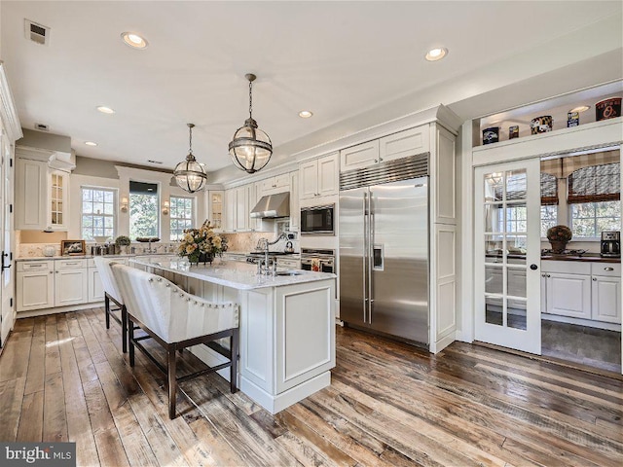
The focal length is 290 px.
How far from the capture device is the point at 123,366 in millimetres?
2871

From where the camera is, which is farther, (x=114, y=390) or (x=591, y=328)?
(x=591, y=328)

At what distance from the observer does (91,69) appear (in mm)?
2811

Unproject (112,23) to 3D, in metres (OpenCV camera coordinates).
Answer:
(-1.49, -1.57, 2.21)

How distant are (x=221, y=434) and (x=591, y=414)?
2.53m

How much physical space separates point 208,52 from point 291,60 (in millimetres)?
720

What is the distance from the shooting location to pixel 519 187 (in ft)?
10.5

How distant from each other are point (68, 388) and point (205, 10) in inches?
124

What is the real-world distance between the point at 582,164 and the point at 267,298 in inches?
217

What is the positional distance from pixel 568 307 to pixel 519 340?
170 cm

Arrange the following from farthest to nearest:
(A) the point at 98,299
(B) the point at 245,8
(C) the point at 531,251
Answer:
(A) the point at 98,299 > (C) the point at 531,251 > (B) the point at 245,8

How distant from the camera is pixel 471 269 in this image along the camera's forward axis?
3.46 meters

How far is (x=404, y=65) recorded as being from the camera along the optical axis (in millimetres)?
2781

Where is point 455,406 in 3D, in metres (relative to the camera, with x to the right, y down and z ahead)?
(1.05, 1.27, 2.16)

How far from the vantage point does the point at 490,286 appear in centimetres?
337

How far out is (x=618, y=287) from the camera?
3799mm

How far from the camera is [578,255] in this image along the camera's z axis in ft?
13.9

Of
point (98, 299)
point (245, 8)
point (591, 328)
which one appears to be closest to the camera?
point (245, 8)

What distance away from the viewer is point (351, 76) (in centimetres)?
297

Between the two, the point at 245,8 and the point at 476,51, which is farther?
the point at 476,51

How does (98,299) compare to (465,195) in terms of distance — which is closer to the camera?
(465,195)

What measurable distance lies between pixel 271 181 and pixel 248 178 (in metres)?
0.82

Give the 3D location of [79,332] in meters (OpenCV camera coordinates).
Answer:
(-3.12, 1.33, 3.96)
